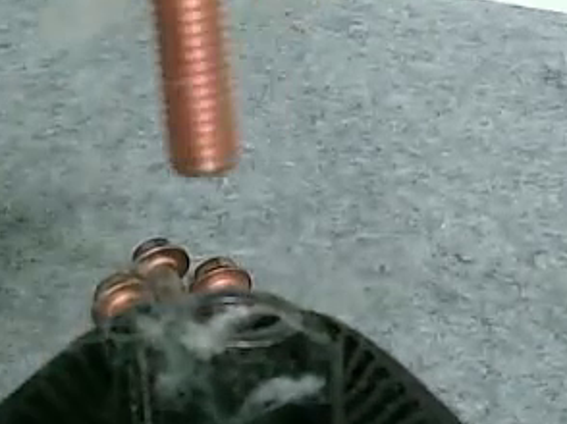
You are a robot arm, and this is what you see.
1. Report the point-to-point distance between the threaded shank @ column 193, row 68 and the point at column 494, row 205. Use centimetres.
About 25 cm.
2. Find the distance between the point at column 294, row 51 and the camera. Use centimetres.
About 44 cm.
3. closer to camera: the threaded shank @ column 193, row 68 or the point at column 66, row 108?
The threaded shank @ column 193, row 68.
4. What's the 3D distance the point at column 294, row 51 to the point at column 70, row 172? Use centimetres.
About 15 cm.
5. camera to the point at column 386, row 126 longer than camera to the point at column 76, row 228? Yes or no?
Yes.
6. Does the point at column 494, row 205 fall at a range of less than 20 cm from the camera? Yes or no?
No.
